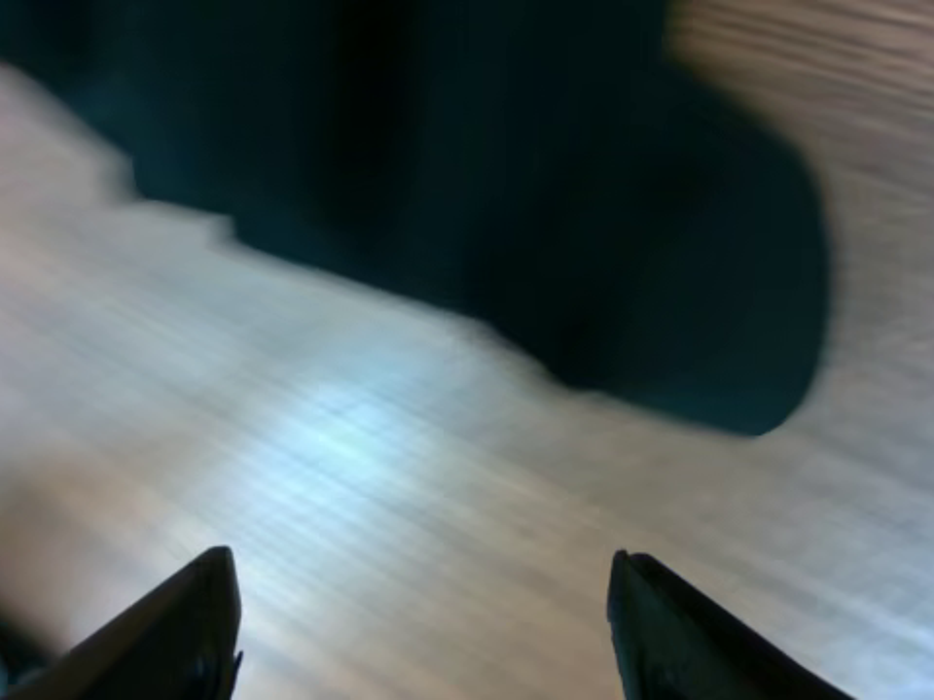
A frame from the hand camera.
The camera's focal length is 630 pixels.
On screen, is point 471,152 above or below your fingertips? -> Above
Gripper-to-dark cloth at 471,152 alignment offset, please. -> Right: 0.9cm, then up: 4.7cm
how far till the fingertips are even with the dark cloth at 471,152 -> 11.3cm
